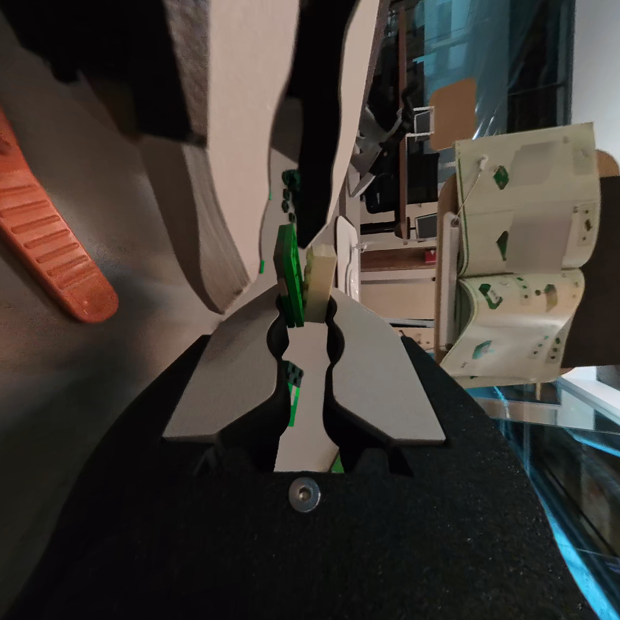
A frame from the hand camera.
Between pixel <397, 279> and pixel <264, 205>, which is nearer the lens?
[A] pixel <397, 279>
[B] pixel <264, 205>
B
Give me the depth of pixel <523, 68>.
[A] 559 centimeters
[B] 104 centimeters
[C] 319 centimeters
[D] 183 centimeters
C
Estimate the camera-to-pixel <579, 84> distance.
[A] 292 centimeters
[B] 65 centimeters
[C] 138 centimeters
A
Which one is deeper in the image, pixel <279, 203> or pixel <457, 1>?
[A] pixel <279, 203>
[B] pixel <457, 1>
B
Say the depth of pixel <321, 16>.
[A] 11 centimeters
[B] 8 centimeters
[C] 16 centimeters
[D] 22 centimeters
B
